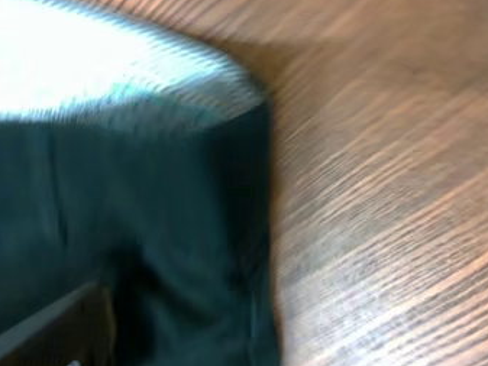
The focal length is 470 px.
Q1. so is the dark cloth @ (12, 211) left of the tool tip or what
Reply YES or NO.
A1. YES

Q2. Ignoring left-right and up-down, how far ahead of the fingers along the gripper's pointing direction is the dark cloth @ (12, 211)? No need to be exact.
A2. Something like 4 inches.

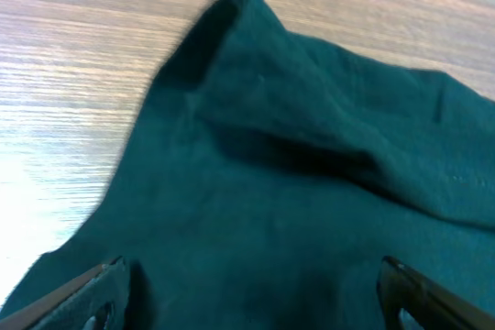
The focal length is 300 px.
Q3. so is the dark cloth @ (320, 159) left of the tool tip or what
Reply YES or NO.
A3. NO

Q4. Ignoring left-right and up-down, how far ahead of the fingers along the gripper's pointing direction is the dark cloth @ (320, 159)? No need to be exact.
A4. Something like 4 inches.

